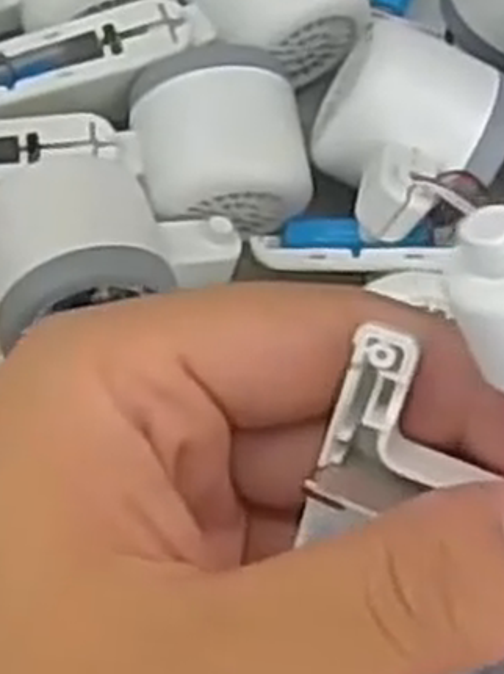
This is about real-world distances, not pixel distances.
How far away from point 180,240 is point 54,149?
54 millimetres

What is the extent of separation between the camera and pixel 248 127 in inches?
16.29

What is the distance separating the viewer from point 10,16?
1.394 ft

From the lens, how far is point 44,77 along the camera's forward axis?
41.1cm

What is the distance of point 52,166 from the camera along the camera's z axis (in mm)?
392

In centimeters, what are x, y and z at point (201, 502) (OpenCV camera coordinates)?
(-0.9, 2.7, 20.6)

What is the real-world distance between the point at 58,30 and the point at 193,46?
48mm

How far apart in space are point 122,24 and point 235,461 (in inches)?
9.76

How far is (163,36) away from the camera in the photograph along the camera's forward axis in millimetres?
416

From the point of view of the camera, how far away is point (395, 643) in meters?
0.17

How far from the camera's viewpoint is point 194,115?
41.2 centimetres

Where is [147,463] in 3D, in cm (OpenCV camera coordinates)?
(-1.6, 1.9, 18.6)

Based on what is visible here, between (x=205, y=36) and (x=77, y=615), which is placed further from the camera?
(x=205, y=36)

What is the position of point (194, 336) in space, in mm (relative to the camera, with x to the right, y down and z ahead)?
(-9, 0, 190)

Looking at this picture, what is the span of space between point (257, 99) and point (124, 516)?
25.9cm

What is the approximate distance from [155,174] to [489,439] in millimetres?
230

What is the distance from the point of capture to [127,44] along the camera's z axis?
0.41m

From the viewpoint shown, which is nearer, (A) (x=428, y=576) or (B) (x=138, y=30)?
(A) (x=428, y=576)

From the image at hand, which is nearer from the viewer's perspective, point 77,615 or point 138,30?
point 77,615

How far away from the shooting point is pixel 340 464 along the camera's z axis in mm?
195
